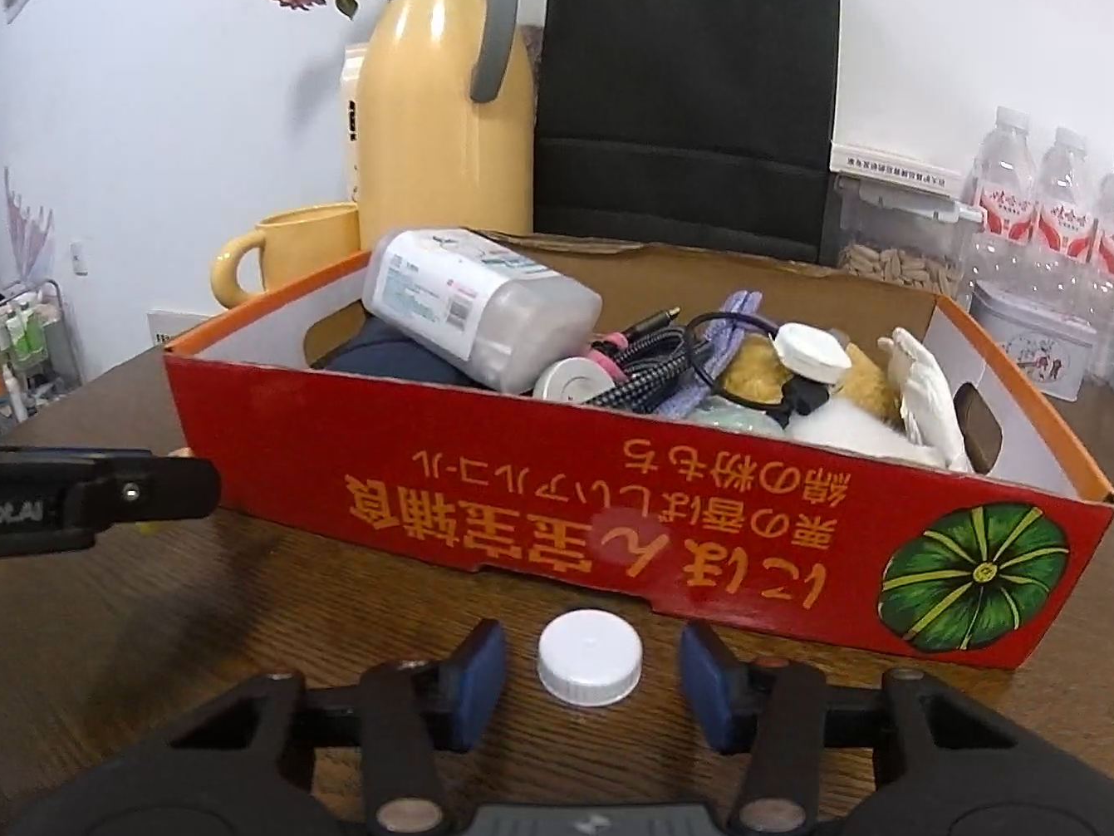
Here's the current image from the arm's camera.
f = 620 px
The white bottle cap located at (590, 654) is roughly 0.029 metres across.
